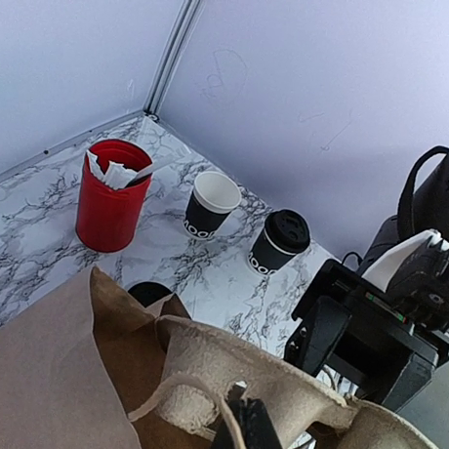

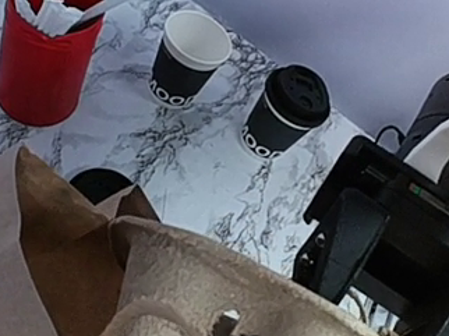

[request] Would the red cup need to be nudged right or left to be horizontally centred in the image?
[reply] right
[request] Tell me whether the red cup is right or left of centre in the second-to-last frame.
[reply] left
